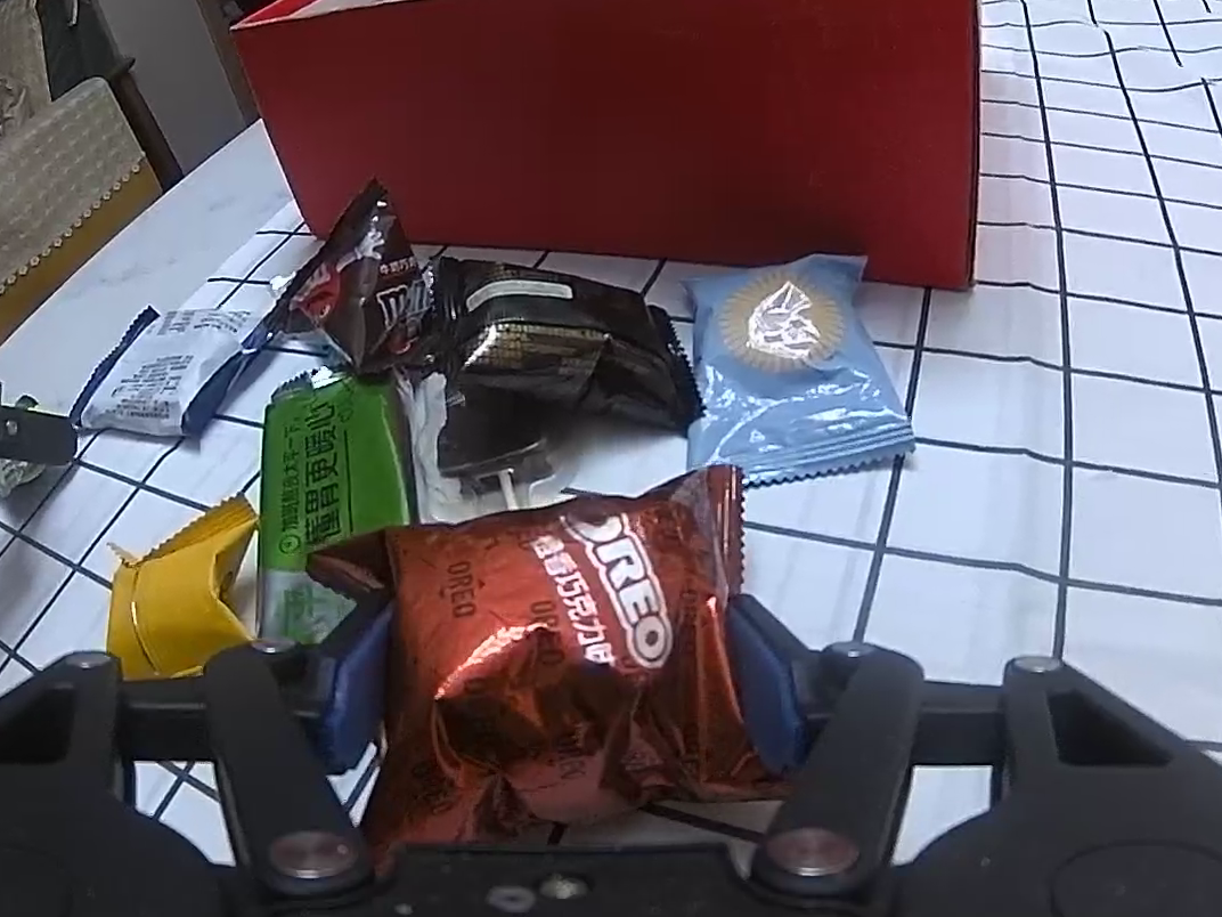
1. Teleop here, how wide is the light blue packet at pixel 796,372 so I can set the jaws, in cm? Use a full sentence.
A gripper closing on the light blue packet at pixel 796,372 needs an opening of about 5.2 centimetres.
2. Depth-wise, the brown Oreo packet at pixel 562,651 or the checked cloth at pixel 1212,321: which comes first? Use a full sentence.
Checking the brown Oreo packet at pixel 562,651 against the checked cloth at pixel 1212,321, the one with less depth is the brown Oreo packet.
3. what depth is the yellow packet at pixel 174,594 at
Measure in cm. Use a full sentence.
From the lens, the yellow packet at pixel 174,594 is about 19.3 centimetres away.
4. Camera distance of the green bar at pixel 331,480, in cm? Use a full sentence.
In this image, the depth of the green bar at pixel 331,480 is roughly 22.2 centimetres.
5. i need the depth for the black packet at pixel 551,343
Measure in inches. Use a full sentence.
In this image, the depth of the black packet at pixel 551,343 is roughly 8.5 inches.
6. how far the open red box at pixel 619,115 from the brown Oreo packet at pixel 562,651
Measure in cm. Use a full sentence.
A string stretched from the open red box at pixel 619,115 to the brown Oreo packet at pixel 562,651 would measure 18.7 centimetres.
